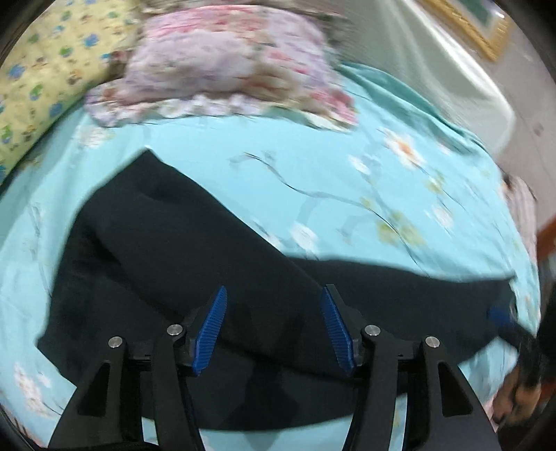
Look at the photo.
the point at (x=381, y=267) depth estimate: 19.8 centimetres
camera-to-point at (x=294, y=314) distance: 15.3 centimetres
distance the point at (x=217, y=370) to the point at (x=151, y=295): 7.7 centimetres
depth at the point at (x=259, y=222): 21.5 centimetres
the point at (x=232, y=255) range from camera: 15.7 centimetres
